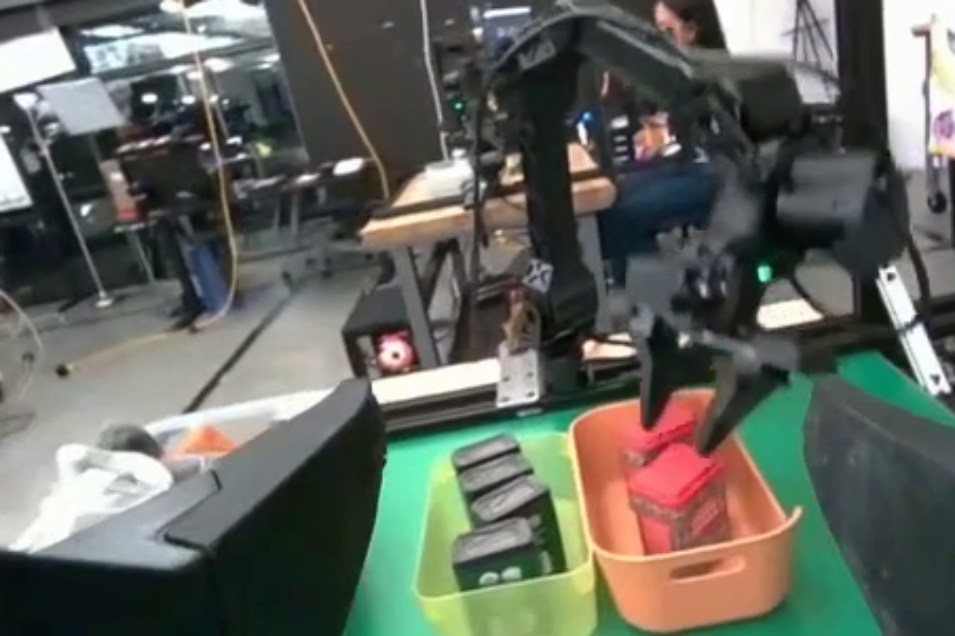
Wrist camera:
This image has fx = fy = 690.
Q: I'm trying to aim at the orange tray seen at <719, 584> — tell me the sideways and up/down shift. A rough figure will do.
A: Right: 11 cm and down: 28 cm.
Q: What is the up/down distance the TCP must travel in the tool frame to align with the red container seen at <677, 489>? A rough figure will do.
A: Down: 26 cm.
Q: Should the jaws be shifted right to match up with the red container seen at <677, 489>?
A: Yes.
Q: How far is the orange tray in front of your fingers, counting only the direction they point? A rough figure will do.
A: Roughly 26 cm.
